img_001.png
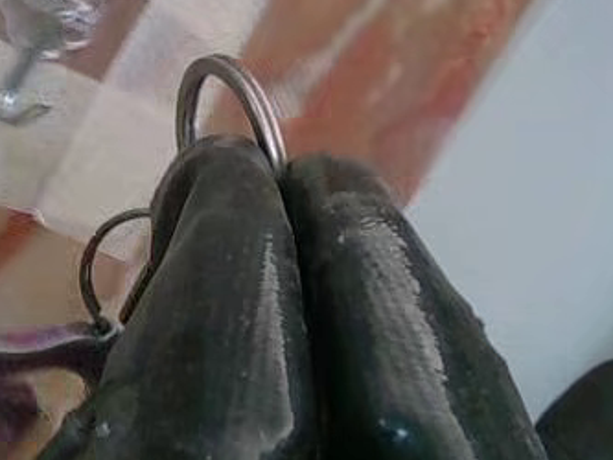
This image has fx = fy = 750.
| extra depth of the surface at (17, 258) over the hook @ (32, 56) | 3 centimeters |
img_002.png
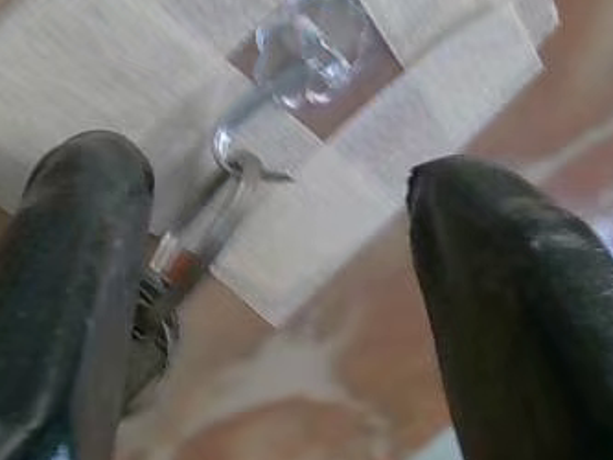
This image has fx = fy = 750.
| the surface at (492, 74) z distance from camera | 17 centimeters |
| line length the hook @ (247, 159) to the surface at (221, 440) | 11 centimeters |
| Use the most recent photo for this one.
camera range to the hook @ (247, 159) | 15 centimeters |
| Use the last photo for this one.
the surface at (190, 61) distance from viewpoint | 12 centimeters |
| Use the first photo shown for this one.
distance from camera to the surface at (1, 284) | 18 centimeters |
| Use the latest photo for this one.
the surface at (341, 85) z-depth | 15 centimeters |
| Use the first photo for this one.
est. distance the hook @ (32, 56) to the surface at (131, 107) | 3 centimeters |
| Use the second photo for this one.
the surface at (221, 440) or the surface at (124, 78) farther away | The surface at (221, 440) |
